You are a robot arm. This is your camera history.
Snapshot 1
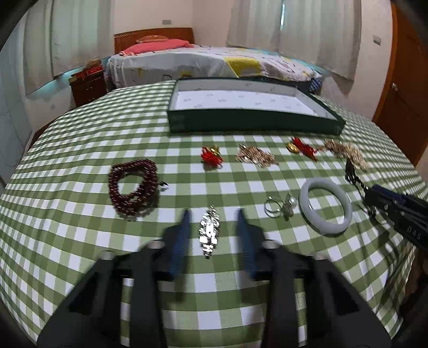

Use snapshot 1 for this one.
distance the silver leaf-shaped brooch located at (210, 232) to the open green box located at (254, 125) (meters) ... 0.171
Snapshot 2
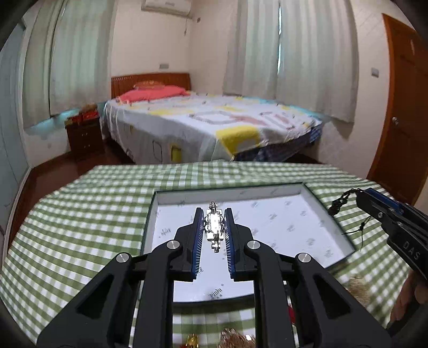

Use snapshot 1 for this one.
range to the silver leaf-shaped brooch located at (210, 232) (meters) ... 0.124
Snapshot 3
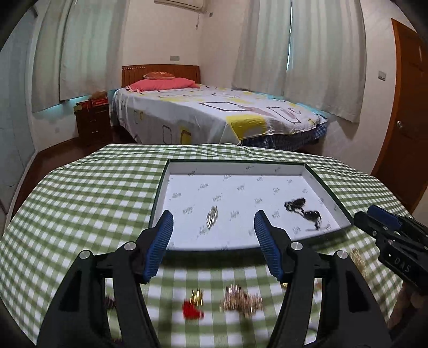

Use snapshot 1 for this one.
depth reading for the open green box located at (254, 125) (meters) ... 0.231
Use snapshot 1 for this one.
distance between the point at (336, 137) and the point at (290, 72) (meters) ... 0.930
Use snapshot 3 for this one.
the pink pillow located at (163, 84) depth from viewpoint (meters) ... 1.792
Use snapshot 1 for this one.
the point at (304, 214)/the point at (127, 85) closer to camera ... point at (304, 214)
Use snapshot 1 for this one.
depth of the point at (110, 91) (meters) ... 1.713
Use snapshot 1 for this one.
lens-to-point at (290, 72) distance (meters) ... 0.893
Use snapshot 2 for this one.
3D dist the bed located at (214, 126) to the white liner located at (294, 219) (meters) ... 0.433
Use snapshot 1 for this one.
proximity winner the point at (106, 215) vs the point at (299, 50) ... point at (106, 215)
